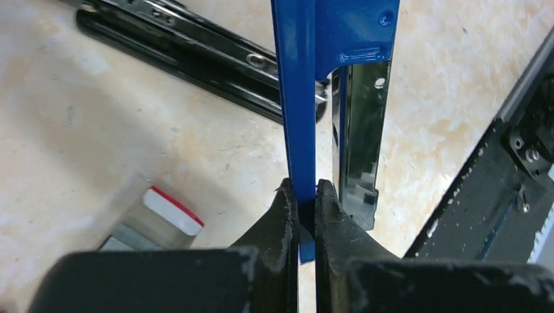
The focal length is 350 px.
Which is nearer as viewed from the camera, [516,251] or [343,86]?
[343,86]

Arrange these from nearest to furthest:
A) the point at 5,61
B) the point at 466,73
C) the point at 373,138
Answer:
the point at 373,138 < the point at 5,61 < the point at 466,73

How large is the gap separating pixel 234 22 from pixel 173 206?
0.125 metres

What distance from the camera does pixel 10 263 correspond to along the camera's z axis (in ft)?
0.597

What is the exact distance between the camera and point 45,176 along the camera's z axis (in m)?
0.189

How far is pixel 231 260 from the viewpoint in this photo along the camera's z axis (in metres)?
0.040

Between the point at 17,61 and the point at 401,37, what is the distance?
0.870 feet

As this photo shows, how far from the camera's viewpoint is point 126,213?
0.664ft

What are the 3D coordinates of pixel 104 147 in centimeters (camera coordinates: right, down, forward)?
(-9.4, -0.5, 20.0)

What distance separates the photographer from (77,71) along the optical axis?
0.197 meters

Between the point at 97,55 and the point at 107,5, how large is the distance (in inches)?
1.35

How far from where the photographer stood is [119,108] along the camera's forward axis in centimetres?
20.4

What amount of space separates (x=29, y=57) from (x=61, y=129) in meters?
0.040

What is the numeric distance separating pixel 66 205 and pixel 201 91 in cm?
9.6

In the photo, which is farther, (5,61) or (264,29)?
(264,29)

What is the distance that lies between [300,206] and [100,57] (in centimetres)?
15.2

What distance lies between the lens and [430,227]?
0.288 meters

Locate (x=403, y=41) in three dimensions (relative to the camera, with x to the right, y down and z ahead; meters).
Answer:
(0.110, -0.100, 0.290)

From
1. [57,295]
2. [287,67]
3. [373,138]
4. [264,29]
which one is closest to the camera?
[57,295]

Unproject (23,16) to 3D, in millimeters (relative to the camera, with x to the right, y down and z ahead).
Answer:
(-131, -73, 190)

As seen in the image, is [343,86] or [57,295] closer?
[57,295]

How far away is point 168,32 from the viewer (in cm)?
18.9

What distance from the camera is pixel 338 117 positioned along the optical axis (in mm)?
117
